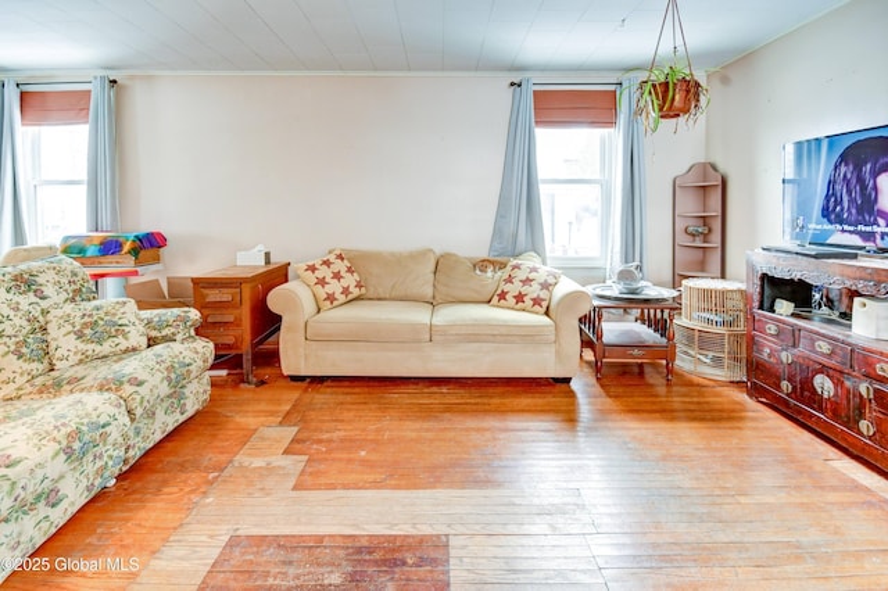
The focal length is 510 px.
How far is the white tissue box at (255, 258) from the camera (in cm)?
416.0
